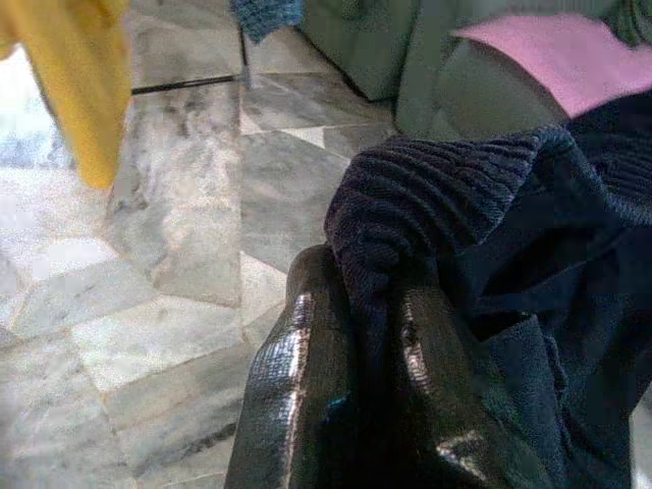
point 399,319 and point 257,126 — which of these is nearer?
point 399,319

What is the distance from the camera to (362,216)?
76mm

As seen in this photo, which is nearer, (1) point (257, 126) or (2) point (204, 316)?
(2) point (204, 316)

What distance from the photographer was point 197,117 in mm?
1174

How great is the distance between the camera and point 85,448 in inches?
25.91

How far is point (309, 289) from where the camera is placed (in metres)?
0.071

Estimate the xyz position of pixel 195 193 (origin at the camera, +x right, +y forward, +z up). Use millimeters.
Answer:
(-329, 1002, 125)

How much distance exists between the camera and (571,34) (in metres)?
0.905

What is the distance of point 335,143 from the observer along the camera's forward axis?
48.39 inches

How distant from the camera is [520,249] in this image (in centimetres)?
10.4

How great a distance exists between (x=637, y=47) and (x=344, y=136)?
73.7 cm

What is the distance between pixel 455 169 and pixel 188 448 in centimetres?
74.9

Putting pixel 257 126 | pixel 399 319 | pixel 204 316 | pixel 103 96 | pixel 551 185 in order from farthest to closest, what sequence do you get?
pixel 257 126
pixel 204 316
pixel 103 96
pixel 551 185
pixel 399 319

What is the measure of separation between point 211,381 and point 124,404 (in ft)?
0.481

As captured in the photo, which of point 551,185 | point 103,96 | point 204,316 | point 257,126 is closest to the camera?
point 551,185

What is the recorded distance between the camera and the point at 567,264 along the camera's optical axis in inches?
4.36

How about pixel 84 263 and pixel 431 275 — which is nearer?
pixel 431 275

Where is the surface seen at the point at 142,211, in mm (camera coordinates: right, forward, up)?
(-432, 941, 75)

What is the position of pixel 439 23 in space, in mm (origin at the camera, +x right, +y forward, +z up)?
(274, 1025, 552)

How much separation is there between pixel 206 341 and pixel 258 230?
11.45 inches

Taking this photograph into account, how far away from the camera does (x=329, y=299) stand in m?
0.069

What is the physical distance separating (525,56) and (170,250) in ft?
2.736

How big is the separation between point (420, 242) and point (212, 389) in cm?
75.8
